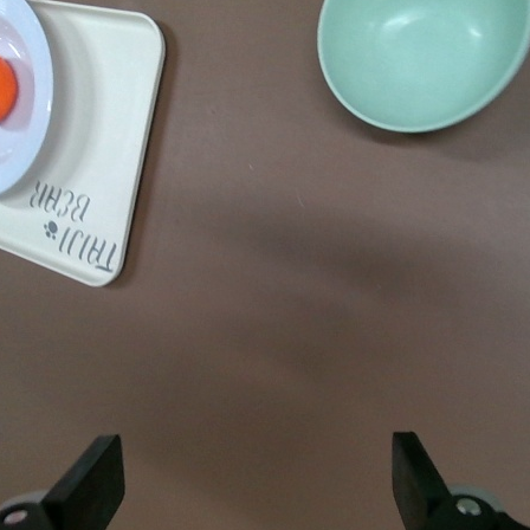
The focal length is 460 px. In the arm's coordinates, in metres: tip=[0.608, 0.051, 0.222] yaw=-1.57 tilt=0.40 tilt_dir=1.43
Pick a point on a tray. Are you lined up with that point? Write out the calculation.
Tray: at (109, 129)
Spot straight below the gripper: (381, 329)
Gap right in the picture: about -0.269 m
Gap up in the picture: about 0.188 m
Picture right, in the arm's axes = (cos(yaw), sin(yaw)) = (cos(-1.57), sin(-1.57)) = (0.001, -1.000)
Picture up, in the arm's axes = (-sin(yaw), cos(yaw)) = (1.000, 0.001)
Move = gap right * picture right + gap up * picture up = -0.269 * (0.001, -1.000) + 0.188 * (1.000, 0.001) = (0.188, 0.269) m
Goal = tip + move = (0.608, 0.051) + (0.188, 0.269) = (0.796, 0.320) m
Distance to move = sqrt(0.188^2 + 0.269^2) = 0.328 m
Lined up (within 0.02 m)? 0.328 >= 0.02, so no
